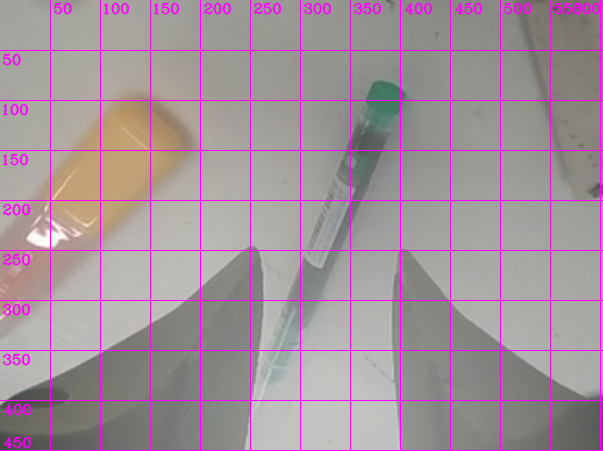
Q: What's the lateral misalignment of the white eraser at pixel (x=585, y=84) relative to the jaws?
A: Right 6.0 centimeters
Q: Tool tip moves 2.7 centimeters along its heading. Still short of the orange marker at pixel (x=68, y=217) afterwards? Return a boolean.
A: True
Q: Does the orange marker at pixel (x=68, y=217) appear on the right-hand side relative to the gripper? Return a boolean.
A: False
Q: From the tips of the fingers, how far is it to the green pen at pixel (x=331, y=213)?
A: Approx. 6.1 centimeters
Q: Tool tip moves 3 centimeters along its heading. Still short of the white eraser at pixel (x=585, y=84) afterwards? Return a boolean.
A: True
